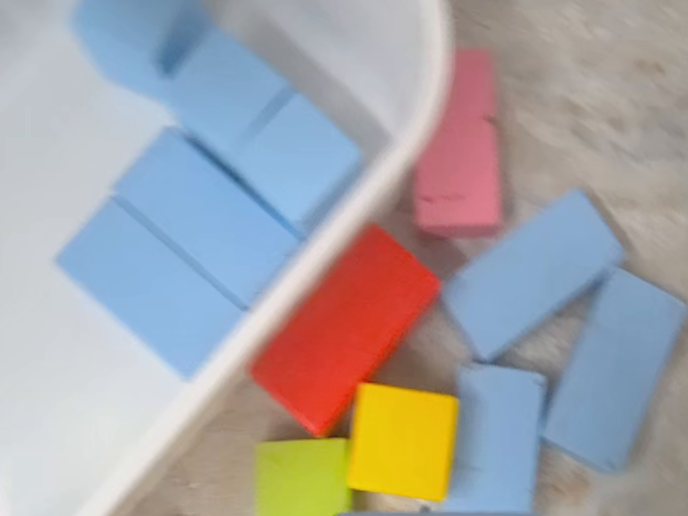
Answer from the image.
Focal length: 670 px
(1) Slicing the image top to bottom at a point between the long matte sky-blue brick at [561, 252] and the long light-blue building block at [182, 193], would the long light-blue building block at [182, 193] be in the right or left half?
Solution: Left.
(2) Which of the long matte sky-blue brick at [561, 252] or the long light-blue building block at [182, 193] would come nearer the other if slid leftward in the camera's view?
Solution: The long matte sky-blue brick.
